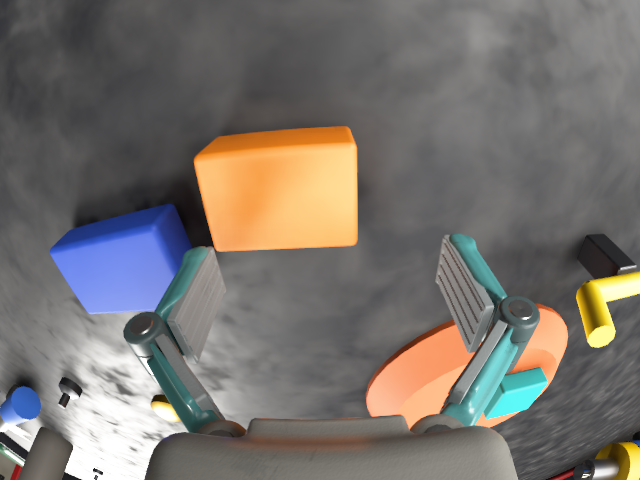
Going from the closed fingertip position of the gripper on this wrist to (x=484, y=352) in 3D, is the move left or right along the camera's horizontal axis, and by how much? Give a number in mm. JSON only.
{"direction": "right", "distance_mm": 41}

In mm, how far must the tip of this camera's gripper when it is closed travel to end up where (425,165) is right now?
79

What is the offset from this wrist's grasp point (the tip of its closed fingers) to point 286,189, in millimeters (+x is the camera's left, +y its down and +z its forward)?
(18, -31, -2)

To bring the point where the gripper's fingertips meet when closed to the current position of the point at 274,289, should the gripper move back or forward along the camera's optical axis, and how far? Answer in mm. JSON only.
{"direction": "forward", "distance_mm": 76}

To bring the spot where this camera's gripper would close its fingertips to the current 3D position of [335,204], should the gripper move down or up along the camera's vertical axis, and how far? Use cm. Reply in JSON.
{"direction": "up", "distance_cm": 2.5}

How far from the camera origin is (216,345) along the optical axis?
24.6cm

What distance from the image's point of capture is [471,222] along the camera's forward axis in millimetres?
183

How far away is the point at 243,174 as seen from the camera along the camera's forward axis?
131 mm

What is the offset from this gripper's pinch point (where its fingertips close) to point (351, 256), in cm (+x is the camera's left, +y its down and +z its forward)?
(-1.6, 0.0, 6.1)

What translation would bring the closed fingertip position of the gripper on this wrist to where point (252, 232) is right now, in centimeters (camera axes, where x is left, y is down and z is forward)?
(3.5, -1.4, 1.0)

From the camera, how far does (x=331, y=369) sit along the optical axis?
0.26 metres

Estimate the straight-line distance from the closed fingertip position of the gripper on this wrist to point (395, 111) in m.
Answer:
0.08

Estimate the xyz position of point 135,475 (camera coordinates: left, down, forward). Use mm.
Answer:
(484, 618, 584)

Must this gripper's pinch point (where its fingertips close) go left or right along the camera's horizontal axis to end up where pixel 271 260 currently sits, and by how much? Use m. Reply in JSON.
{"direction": "left", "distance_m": 0.034}

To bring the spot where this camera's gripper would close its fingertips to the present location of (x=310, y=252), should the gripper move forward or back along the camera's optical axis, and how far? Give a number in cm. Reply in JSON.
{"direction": "forward", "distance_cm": 5.9}

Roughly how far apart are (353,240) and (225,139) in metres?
0.08

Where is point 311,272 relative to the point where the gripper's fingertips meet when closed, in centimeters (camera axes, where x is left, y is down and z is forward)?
(0.9, 1.1, 6.8)

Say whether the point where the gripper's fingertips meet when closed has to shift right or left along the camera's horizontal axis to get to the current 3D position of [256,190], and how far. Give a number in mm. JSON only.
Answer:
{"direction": "left", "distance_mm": 31}

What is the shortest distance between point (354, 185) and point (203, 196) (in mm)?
67

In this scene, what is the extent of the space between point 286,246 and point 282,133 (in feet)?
0.18
